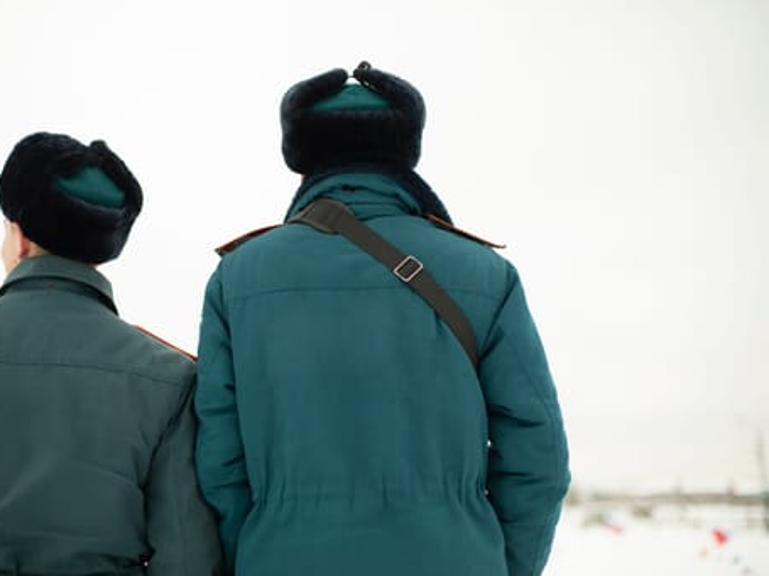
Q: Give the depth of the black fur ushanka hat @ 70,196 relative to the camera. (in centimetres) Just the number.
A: 190.1
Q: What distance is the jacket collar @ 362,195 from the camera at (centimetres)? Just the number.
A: 195.4
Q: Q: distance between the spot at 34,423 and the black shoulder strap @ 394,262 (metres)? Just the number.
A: 0.591
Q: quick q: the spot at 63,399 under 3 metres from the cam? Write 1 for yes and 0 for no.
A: 1
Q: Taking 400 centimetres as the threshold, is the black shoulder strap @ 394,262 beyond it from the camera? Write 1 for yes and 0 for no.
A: 0
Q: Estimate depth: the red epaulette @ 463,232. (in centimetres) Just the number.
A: 196.9
